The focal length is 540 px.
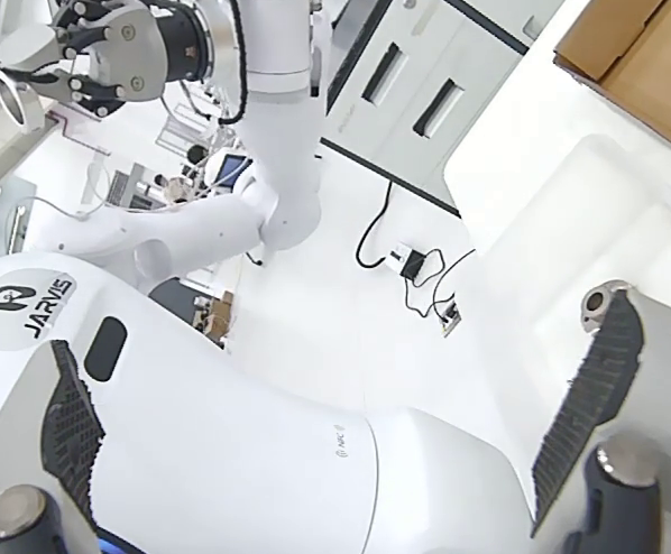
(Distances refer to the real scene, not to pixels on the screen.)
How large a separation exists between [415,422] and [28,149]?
6644mm

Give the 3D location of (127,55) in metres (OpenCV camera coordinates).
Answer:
(-0.169, -0.175, 0.441)

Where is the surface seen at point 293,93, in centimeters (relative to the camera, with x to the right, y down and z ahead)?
(-4.8, -18.0, 54.4)

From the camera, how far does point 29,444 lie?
0.296ft

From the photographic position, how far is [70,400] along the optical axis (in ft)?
0.352

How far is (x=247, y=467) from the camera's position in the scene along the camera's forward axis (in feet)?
1.422

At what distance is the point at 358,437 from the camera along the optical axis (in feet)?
1.682

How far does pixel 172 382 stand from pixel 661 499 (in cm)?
41.7

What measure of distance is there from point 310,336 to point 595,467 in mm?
3181

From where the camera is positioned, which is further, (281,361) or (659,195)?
(281,361)

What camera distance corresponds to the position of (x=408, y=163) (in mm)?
1157

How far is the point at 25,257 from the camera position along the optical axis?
46.6cm

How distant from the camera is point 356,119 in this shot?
1.105 m

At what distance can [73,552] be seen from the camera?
0.076m

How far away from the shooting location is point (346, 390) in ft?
8.199

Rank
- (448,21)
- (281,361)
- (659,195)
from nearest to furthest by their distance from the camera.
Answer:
(659,195) → (448,21) → (281,361)

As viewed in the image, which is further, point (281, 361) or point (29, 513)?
point (281, 361)

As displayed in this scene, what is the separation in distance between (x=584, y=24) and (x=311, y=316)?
2.847 meters

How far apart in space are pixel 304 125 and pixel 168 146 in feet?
19.821

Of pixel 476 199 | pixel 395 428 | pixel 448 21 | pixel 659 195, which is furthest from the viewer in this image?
pixel 448 21

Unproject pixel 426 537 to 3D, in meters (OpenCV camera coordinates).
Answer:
(0.076, 0.232, 0.462)

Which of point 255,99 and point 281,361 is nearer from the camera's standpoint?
point 255,99

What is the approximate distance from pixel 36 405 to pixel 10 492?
22 mm
